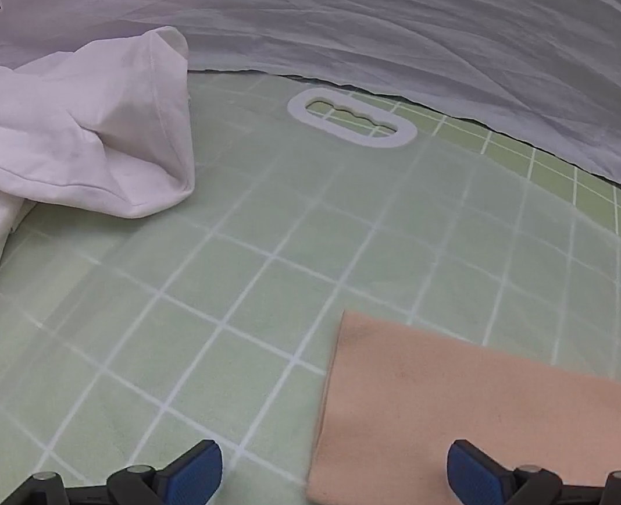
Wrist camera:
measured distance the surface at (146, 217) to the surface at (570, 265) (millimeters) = 257
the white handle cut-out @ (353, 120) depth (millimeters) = 317
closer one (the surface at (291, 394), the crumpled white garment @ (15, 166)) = surface at (291, 394)
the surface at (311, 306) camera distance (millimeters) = 206
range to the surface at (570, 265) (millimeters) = 234
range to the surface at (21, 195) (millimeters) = 214
